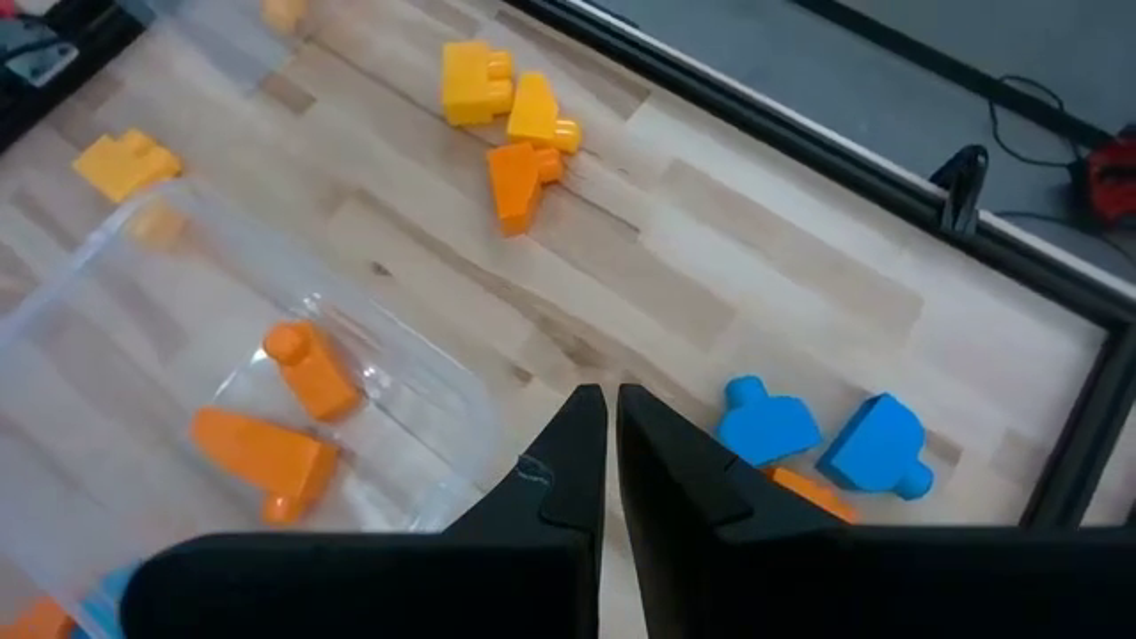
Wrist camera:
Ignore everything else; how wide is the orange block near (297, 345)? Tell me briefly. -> The orange block near (297, 345) is approximately 37 millimetres in width.
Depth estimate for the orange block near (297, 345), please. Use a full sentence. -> Along the camera's viewing axis, the orange block near (297, 345) is 394 millimetres out.
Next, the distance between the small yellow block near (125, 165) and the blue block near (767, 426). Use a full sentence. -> The distance of the small yellow block near (125, 165) from the blue block near (767, 426) is about 546 millimetres.
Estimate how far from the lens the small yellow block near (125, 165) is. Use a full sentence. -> The z-distance from the camera to the small yellow block near (125, 165) is 475 millimetres.
